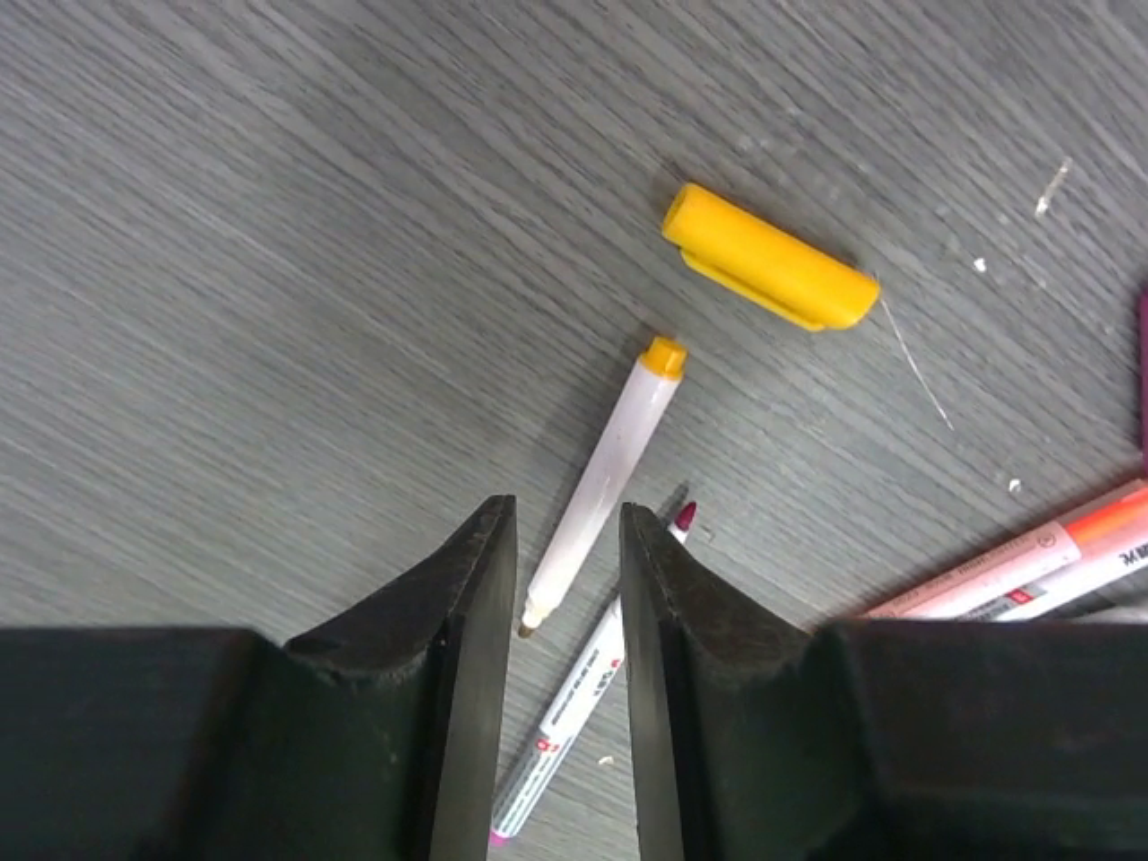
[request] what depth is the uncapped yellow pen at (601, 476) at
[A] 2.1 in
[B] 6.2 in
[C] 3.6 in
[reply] B
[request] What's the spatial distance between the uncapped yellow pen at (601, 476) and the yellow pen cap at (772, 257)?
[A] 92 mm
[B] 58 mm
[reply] B
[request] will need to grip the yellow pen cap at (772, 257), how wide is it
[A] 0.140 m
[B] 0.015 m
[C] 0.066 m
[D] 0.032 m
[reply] B
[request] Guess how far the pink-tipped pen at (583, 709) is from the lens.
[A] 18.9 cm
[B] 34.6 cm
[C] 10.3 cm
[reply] A
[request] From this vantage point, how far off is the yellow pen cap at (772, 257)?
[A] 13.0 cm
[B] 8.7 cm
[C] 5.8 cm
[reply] A
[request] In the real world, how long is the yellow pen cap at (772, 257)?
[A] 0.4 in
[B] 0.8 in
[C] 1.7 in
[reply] C
